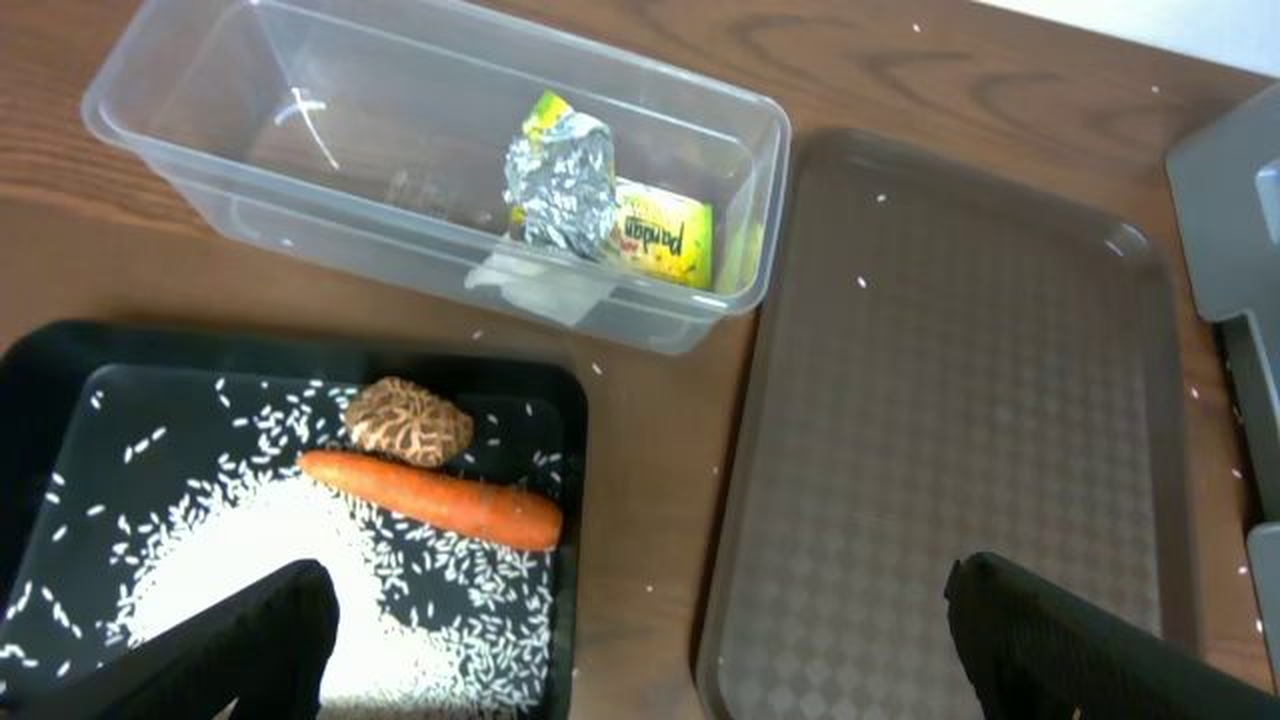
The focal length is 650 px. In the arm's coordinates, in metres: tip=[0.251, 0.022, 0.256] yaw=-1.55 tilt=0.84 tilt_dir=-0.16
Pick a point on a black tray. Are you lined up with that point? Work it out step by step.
Black tray: at (69, 357)
Spot straight below the gripper: (544, 602)
Error right in the picture ≈ -0.244 m
Error up in the picture ≈ 0.113 m
Picture right, in the arm's axes = (cos(yaw), sin(yaw)) = (cos(-1.55), sin(-1.55)) = (0.021, -1.000)
Picture up, in the arm's axes = (-sin(yaw), cos(yaw)) = (1.000, 0.021)
Move = error right * picture right + error up * picture up = -0.244 * (0.021, -1.000) + 0.113 * (1.000, 0.021) = (0.108, 0.246) m
Goal = tip + move = (0.251, 0.022) + (0.108, 0.246) = (0.359, 0.268) m
Distance to move = sqrt(0.108^2 + 0.246^2) = 0.269 m
Lined up (within 0.02 m)? 0.269 >= 0.02, so no
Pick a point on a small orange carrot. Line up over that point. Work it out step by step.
Small orange carrot: at (505, 517)
Spot straight below the gripper: (544, 602)
Error right in the picture ≈ -0.023 m
Error up in the picture ≈ 0.039 m
Picture right, in the arm's axes = (cos(yaw), sin(yaw)) = (cos(-1.55), sin(-1.55)) = (0.021, -1.000)
Picture up, in the arm's axes = (-sin(yaw), cos(yaw)) = (1.000, 0.021)
Move = error right * picture right + error up * picture up = -0.023 * (0.021, -1.000) + 0.039 * (1.000, 0.021) = (0.039, 0.024) m
Goal = tip + move = (0.251, 0.022) + (0.039, 0.024) = (0.290, 0.046) m
Distance to move = sqrt(0.039^2 + 0.024^2) = 0.046 m
Lined up before moving (within 0.02 m)? 0.046 >= 0.02, so no
